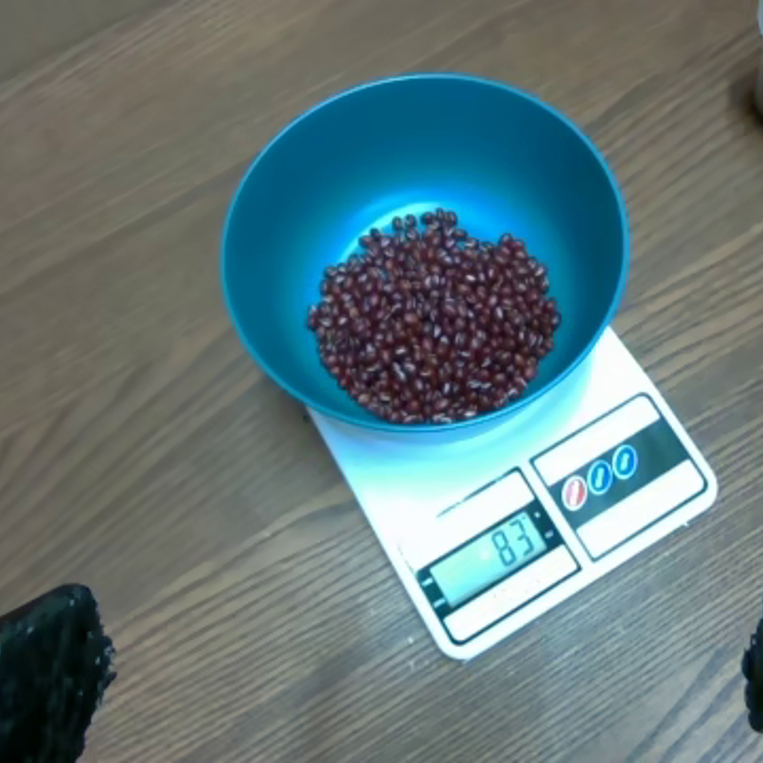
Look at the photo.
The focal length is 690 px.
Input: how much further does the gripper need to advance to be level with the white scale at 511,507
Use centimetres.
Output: 19.4 cm.
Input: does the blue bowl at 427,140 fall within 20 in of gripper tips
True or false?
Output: True
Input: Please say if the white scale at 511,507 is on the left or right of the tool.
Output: I'm going with right.
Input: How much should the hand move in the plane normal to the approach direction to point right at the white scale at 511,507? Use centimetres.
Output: Move 3.3 cm to the right and 12.2 cm down.
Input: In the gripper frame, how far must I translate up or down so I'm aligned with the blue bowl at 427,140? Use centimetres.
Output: The up/down move of the end effector in its own frame that lines it up with the blue bowl at 427,140 is 3.1 cm up.
